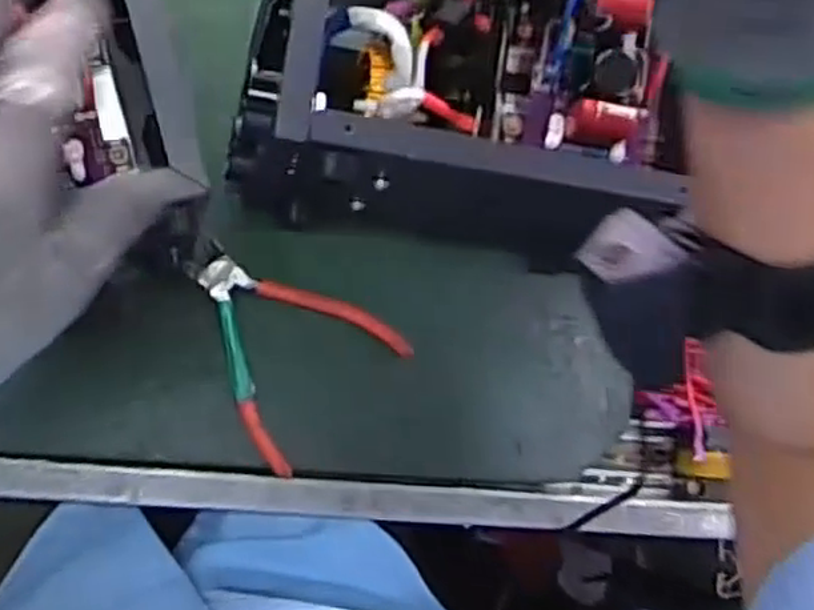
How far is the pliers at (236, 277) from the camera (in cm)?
52.9
